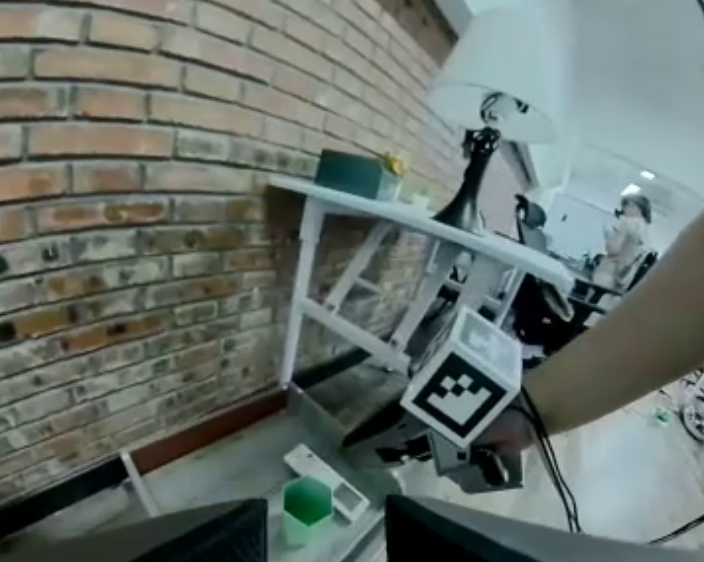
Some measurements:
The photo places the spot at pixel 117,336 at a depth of 0.489 m.
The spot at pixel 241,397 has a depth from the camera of 0.850 m.
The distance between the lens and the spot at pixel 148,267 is 0.512 m.
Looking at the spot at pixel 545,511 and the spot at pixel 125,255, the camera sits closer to the spot at pixel 125,255.
